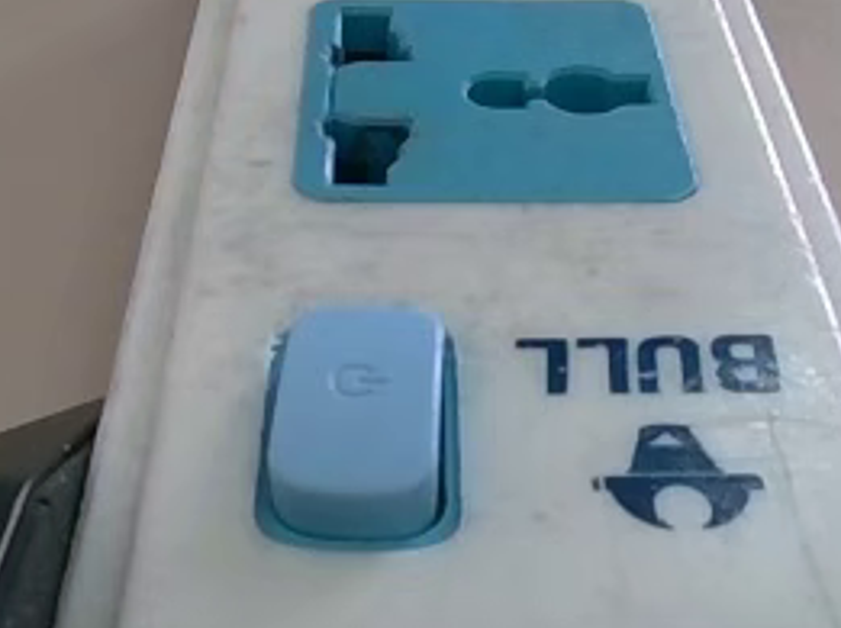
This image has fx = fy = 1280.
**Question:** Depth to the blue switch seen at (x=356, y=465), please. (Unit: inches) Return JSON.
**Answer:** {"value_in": 3}

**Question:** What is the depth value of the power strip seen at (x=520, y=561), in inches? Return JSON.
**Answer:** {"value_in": 3}

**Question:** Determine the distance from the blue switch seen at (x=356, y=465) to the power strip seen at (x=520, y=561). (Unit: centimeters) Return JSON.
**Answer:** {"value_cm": 1}

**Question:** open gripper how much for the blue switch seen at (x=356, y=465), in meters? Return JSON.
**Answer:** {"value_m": 0.01}

